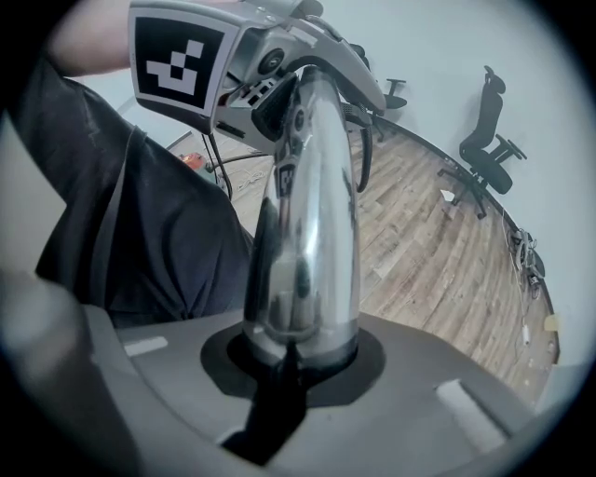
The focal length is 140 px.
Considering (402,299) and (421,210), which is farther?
(421,210)

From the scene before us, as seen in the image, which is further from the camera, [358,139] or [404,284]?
[358,139]

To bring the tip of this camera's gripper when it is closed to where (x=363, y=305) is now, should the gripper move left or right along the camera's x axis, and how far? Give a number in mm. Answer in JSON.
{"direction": "right", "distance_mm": 378}

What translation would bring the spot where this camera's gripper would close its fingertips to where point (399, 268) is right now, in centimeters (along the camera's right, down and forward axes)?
(64.1, 16.8, 63.5)

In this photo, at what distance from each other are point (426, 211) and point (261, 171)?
1487mm

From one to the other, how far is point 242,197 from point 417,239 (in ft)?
4.56

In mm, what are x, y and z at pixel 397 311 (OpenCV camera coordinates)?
(569, 446, 640)

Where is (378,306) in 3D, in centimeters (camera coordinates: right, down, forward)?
(45.8, 40.9, 67.4)

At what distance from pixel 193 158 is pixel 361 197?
1339mm

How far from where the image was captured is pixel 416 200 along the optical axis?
93.2 centimetres

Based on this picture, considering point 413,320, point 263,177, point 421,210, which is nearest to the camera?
point 413,320

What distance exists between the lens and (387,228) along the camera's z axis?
86.6 cm

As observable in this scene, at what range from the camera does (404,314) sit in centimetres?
62.3

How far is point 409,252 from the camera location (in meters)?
0.77

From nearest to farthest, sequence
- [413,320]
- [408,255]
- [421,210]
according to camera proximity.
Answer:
[413,320] < [408,255] < [421,210]

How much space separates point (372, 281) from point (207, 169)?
1471mm

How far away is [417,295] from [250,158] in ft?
6.15

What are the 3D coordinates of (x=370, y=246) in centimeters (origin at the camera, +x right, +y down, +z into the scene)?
(46.5, 8.6, 83.2)

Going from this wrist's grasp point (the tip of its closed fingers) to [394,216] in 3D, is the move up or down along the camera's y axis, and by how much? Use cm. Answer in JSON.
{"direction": "up", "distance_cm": 17.0}

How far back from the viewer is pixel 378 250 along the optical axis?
0.81 meters

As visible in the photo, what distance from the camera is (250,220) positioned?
3.413 ft

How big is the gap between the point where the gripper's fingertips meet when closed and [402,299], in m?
0.90

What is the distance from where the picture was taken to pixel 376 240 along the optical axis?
2.762ft

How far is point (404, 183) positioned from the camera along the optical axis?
102.6 cm

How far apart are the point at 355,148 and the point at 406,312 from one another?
1.50m

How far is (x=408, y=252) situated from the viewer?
773mm
